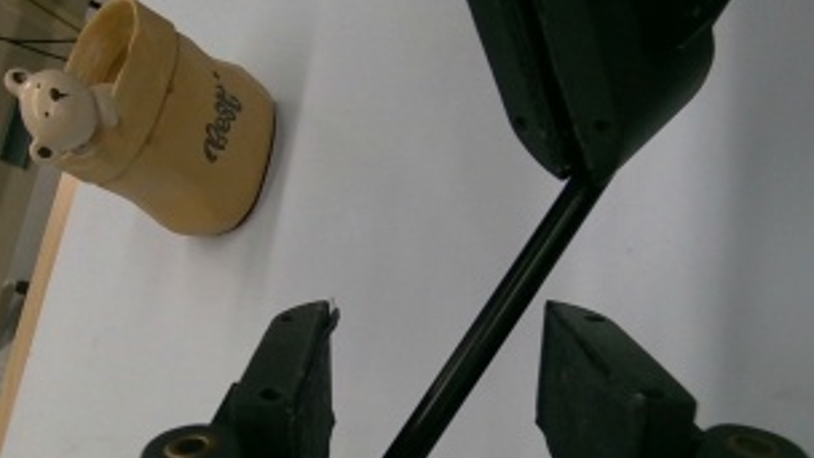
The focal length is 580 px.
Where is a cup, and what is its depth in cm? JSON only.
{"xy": [172, 121], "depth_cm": 23.7}
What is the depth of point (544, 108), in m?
0.091
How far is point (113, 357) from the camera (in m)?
0.328
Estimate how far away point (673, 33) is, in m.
0.080
